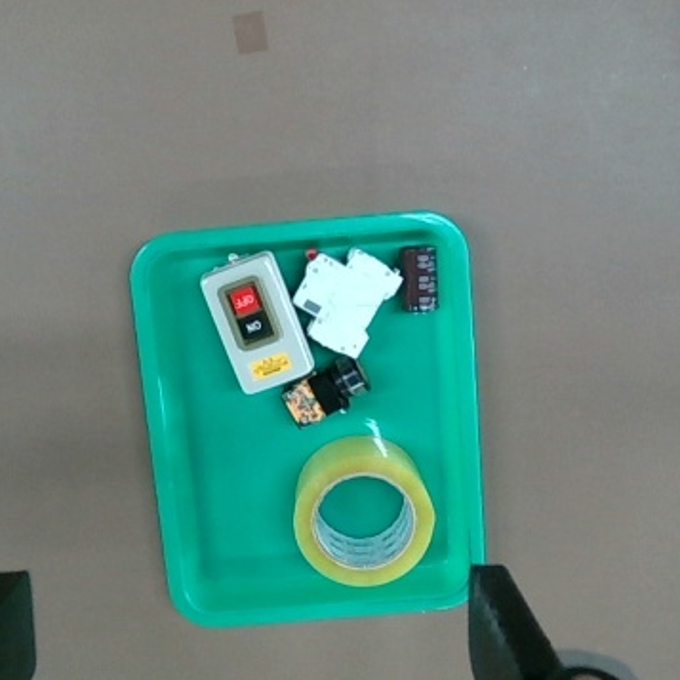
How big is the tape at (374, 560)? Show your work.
Physical span ≈ 11.8 cm
Edge pixels: (364, 437), (364, 585)
Span in the image = 585 − 437 = 148 px
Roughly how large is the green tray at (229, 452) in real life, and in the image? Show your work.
Physical span ≈ 33.1 cm
Edge pixels: (296, 221), (326, 616)
Span in the image = √((326 − 296)² + (616 − 221)²) = 396 px
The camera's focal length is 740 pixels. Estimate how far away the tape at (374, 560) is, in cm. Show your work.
Distance = focal length × physical span / span in the image = 740 × 11.8 / 148 = 59.0 cm
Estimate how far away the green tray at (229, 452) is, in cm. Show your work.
Distance = focal length × physical span / span in the image = 740 × 33.1 / 396 = 61.9 cm
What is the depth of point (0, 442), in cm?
62.5
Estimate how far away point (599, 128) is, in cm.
58.3
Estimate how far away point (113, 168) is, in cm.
58.9
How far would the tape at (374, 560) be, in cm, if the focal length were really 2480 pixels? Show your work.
Distance = focal length × physical span / span in the image = 2480 × 11.8 / 148 = 197.7 cm
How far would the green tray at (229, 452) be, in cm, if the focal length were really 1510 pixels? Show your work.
Distance = focal length × physical span / span in the image = 1510 × 33.1 / 396 = 126.2 cm
